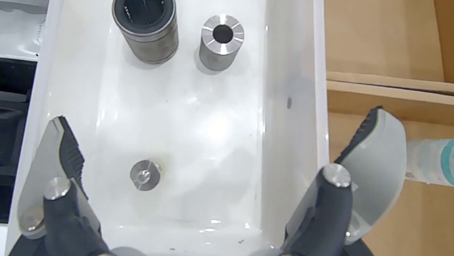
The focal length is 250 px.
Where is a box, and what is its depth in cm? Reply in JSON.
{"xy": [441, 22], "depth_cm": 29.0}
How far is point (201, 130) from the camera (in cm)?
26.1
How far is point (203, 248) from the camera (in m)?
0.241
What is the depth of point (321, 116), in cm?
16.9
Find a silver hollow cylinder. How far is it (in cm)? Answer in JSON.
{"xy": [145, 10], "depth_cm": 23.5}
